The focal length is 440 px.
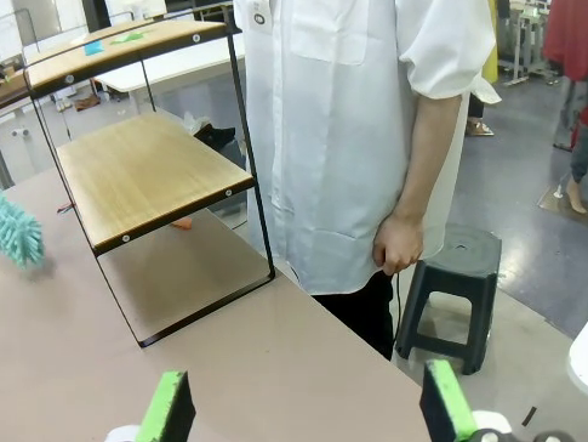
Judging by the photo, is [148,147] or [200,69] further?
[200,69]

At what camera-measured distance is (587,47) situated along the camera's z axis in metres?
1.626

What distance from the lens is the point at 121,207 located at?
492mm

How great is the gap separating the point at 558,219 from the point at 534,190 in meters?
0.304

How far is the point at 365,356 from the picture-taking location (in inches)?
18.82

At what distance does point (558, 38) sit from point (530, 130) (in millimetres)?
1378

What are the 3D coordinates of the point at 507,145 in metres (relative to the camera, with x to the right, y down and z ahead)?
(1.506, -0.554, 2.820)

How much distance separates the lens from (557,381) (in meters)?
1.272

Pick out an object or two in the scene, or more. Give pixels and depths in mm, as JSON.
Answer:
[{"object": "white coat", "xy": [350, 95], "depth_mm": 617}, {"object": "dark stool", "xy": [451, 290], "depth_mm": 1303}]

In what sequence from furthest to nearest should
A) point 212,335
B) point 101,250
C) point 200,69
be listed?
point 200,69 > point 212,335 > point 101,250

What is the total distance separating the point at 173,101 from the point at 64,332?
12.301 ft

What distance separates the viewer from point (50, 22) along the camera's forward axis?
17.509 feet

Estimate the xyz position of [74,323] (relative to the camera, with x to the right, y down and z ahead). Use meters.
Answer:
(-0.318, 0.144, 0.566)

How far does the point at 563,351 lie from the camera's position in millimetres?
1374

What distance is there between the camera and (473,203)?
226.4cm

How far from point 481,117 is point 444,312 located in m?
2.154

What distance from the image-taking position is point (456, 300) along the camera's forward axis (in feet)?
5.435

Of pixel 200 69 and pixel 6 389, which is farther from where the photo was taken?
pixel 200 69
